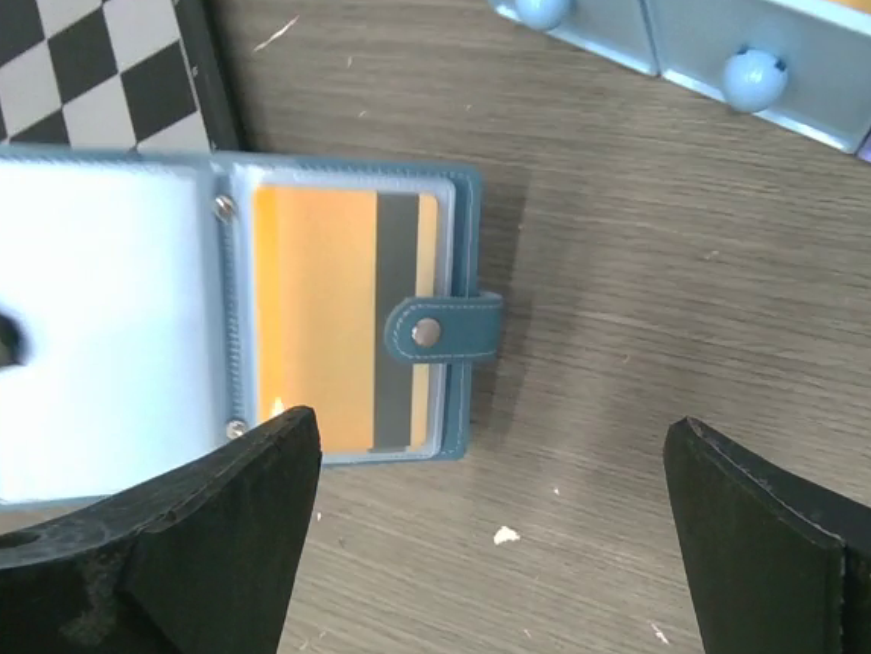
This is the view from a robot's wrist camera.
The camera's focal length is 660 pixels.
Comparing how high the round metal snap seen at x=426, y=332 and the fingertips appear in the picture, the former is higher.
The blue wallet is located 3.6 inches from the end effector's fingertips.
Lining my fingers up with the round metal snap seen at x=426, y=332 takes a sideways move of 0.8 inches to the left.
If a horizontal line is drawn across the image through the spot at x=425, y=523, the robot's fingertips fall above it.
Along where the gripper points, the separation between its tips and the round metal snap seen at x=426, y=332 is 1.8 inches.
